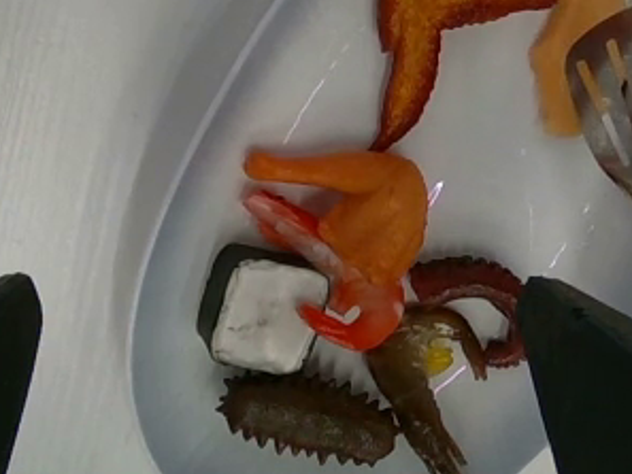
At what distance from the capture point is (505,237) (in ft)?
1.127

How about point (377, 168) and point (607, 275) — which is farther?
point (607, 275)

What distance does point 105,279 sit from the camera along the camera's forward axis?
0.320 metres

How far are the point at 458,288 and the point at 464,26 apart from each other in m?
0.102

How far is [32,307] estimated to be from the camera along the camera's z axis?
14.6cm

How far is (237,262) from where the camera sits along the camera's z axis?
0.301m

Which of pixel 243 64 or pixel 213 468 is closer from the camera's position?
pixel 243 64

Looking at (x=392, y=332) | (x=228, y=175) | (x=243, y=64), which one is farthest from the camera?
(x=392, y=332)

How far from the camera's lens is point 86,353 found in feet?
1.071

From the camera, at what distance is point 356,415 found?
1.080ft

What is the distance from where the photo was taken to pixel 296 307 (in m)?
0.306

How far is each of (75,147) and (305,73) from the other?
9.0cm

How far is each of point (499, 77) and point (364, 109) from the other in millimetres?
56

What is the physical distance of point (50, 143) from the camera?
30.3 cm

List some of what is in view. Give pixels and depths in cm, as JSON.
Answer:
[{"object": "white oval plate", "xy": [313, 35], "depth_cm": 29.9}, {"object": "dark-and-white cube", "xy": [260, 317], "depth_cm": 30.4}, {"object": "orange shrimp", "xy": [360, 207], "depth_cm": 30.6}]

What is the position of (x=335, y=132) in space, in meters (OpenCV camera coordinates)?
(0.007, -0.040, 0.315)

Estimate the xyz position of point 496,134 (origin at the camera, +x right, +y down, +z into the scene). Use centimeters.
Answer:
(7.2, -4.1, 33.2)

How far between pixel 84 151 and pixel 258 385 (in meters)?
0.109
